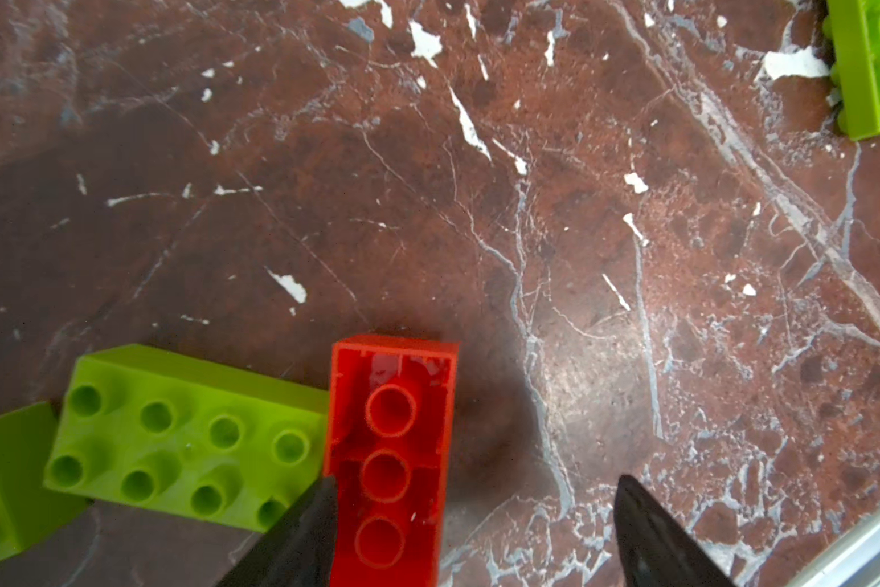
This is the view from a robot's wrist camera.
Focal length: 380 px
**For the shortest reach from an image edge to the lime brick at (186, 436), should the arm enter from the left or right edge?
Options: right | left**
left

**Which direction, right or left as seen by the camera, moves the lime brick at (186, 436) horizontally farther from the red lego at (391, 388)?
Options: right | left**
left

